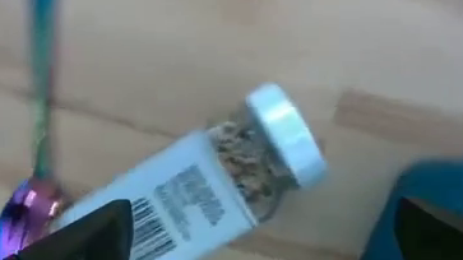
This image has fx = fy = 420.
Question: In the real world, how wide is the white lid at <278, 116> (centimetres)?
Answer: About 1.5 centimetres.

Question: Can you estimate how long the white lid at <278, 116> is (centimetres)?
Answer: About 4.0 centimetres.

